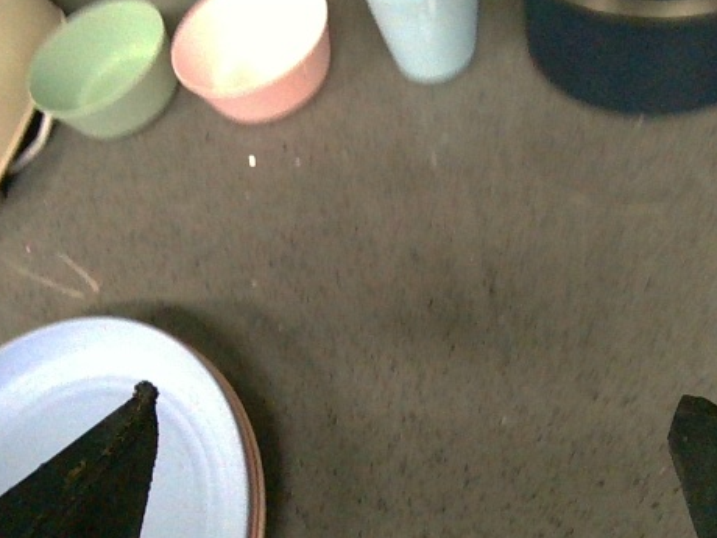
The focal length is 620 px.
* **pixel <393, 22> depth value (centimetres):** 38
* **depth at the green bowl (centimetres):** 51
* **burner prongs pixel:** Not in the image
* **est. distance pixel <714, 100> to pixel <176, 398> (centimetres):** 34
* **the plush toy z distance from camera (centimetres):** Plush toy not found
